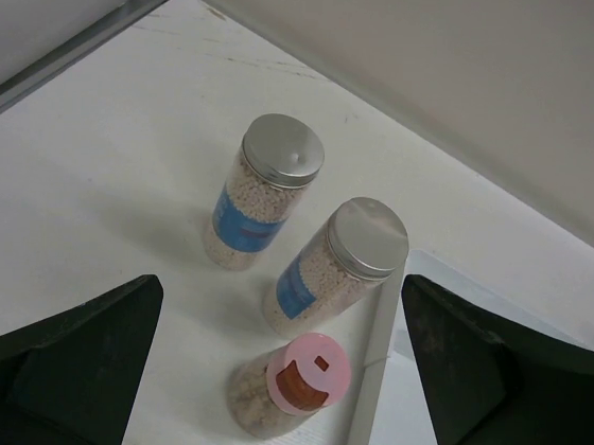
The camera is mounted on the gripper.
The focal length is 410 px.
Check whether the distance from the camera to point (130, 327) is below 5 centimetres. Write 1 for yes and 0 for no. 0
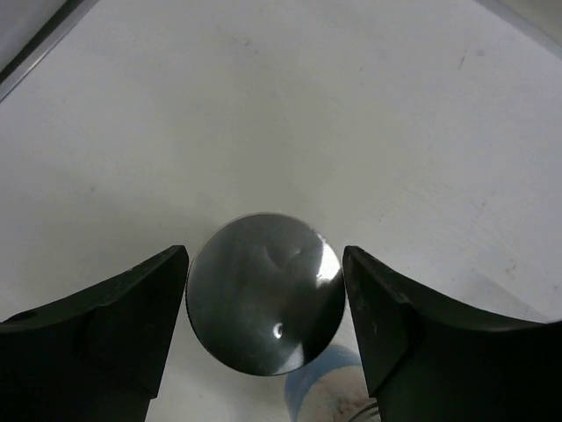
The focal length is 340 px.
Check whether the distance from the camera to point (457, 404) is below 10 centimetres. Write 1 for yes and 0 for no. 1
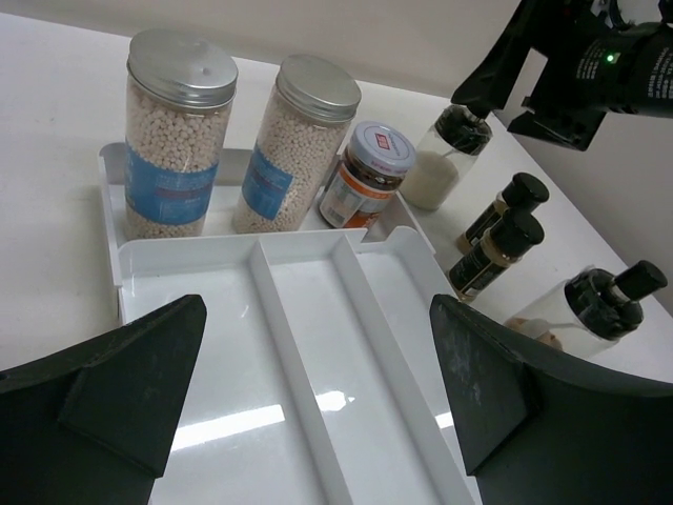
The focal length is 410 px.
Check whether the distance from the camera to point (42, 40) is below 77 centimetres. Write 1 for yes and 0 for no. 1
